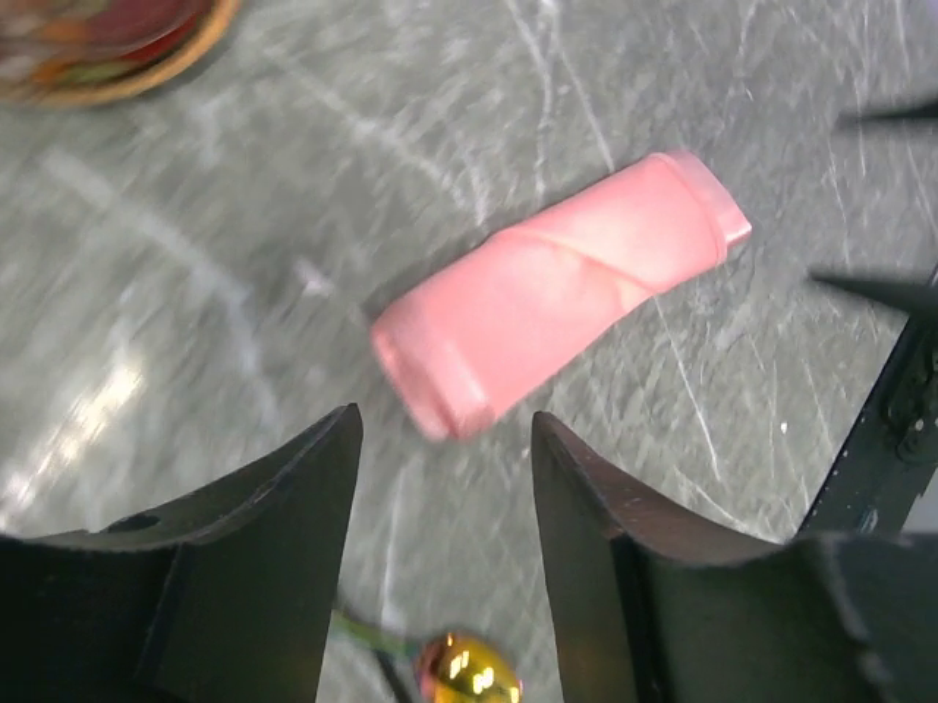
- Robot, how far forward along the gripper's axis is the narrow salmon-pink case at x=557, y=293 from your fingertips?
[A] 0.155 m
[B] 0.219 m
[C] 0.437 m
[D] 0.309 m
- A
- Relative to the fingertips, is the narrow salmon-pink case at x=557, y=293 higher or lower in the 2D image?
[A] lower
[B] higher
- B
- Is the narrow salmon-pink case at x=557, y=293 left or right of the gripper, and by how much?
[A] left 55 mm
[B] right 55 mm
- B
